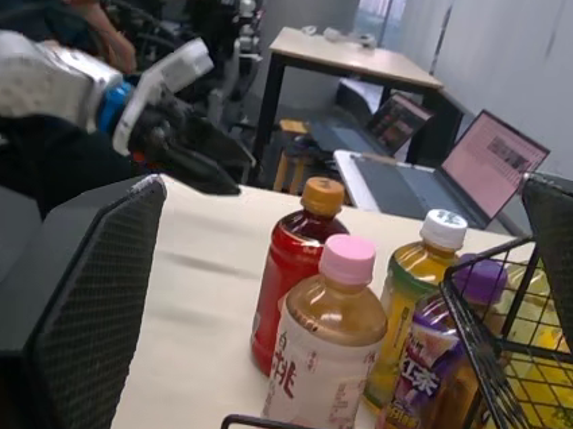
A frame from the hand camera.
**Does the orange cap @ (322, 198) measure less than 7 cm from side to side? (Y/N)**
Y

